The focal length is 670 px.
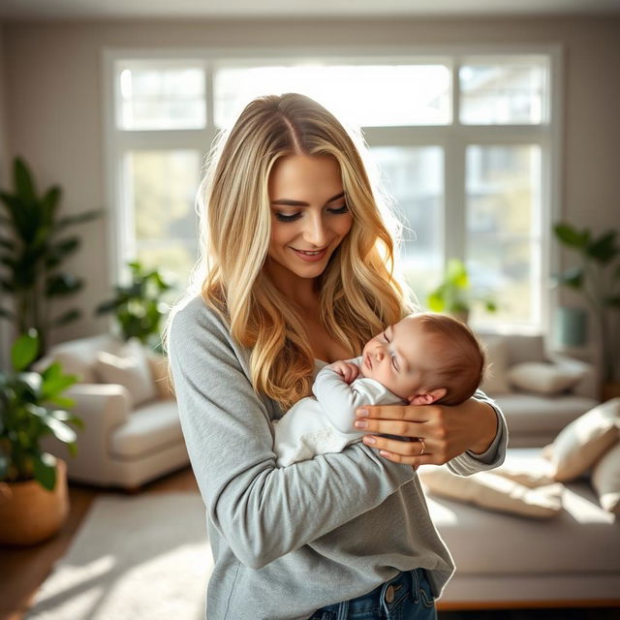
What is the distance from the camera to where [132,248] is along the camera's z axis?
238 inches

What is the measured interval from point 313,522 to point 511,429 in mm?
3946

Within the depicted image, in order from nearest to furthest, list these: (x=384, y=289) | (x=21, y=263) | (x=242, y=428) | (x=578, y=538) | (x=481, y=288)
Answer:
(x=242, y=428) < (x=384, y=289) < (x=578, y=538) < (x=21, y=263) < (x=481, y=288)

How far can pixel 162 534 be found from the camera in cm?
361

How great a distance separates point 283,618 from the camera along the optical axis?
3.53 feet

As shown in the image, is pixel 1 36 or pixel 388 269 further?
pixel 1 36

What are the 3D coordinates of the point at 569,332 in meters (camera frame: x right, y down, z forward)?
(2.15, 0.19, 5.54)

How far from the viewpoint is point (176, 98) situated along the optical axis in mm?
5848

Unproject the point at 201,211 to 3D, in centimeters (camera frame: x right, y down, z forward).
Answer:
(-21, -19, 127)

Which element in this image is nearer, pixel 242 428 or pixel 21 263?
pixel 242 428

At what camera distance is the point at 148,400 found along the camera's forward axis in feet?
16.5

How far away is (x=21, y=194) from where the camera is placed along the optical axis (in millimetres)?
5359

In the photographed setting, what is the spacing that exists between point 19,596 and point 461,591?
1.91 m

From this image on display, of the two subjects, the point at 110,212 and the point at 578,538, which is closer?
the point at 578,538

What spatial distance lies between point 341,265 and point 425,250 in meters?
4.93

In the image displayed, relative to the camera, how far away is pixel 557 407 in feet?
15.3

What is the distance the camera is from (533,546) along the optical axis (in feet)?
8.01

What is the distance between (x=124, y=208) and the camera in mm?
5957

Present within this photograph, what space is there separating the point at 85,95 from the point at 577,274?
14.4 ft

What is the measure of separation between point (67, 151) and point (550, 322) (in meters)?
4.55

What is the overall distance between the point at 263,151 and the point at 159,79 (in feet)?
16.9

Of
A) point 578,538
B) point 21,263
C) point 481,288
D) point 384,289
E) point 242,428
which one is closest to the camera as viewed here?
point 242,428

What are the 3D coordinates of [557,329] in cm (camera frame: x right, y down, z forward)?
(208, 17, 562)
